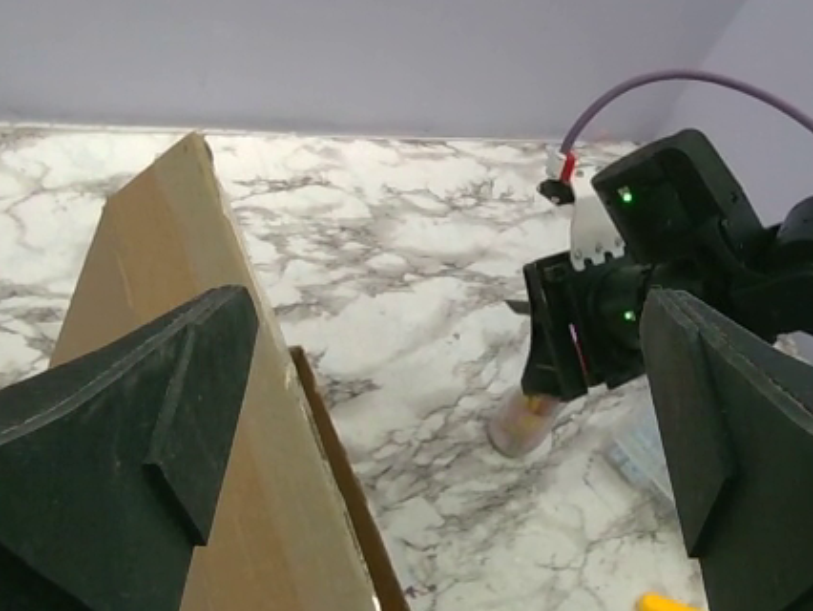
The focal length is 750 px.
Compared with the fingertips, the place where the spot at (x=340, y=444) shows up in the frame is lower.
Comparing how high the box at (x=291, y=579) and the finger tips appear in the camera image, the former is lower.
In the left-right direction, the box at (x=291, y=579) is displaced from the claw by 2.3 in to the left.
